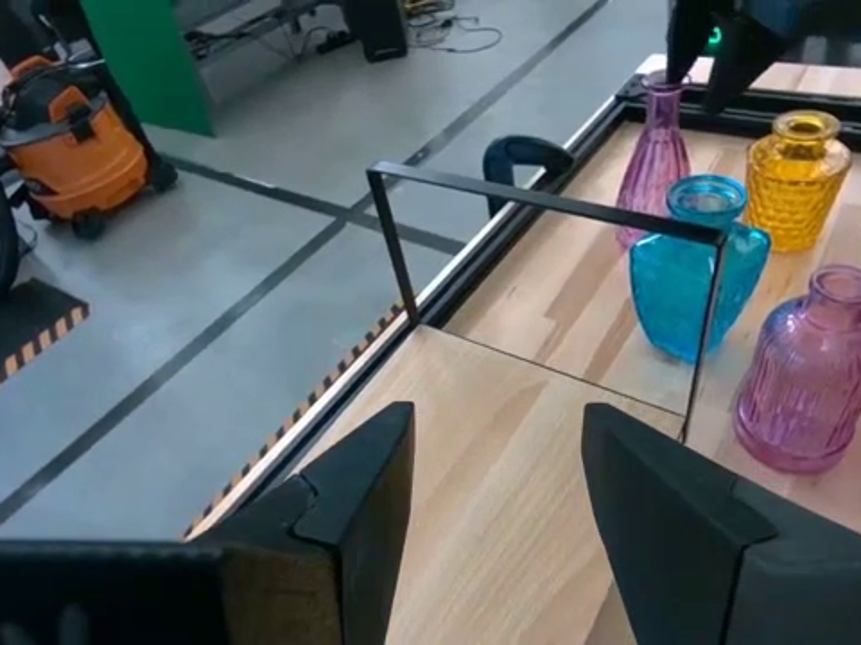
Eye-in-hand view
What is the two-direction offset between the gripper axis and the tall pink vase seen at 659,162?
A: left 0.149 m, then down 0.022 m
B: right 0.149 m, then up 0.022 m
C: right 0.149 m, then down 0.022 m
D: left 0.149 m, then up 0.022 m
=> B
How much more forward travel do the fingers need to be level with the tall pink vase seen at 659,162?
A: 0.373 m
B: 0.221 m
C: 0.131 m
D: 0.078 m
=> A
